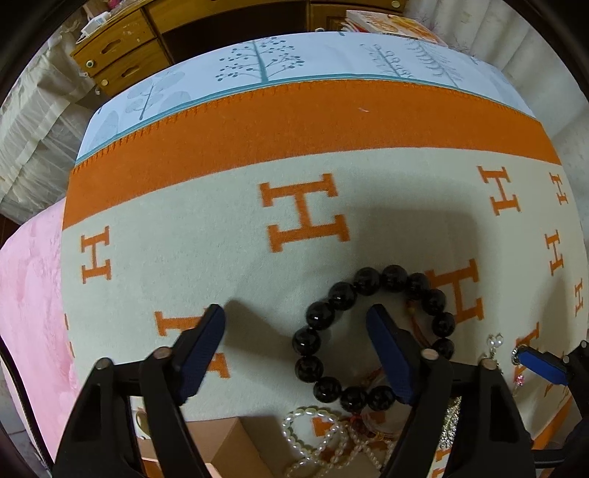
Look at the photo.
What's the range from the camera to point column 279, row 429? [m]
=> 0.108 metres
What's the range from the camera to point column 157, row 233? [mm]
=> 134 millimetres
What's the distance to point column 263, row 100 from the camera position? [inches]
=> 5.8 inches
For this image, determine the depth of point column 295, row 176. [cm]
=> 13.5 centimetres
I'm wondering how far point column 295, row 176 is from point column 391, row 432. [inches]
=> 7.1 inches
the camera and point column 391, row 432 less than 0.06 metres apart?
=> no
